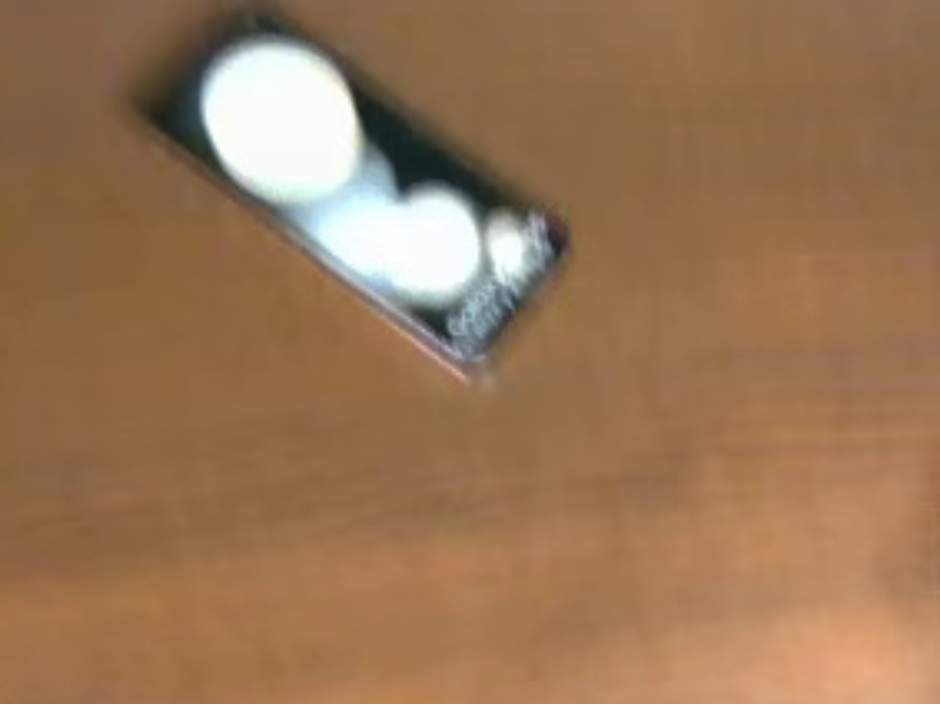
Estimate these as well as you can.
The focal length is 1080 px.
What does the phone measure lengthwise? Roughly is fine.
Roughly 16cm.
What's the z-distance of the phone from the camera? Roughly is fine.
Roughly 42cm.
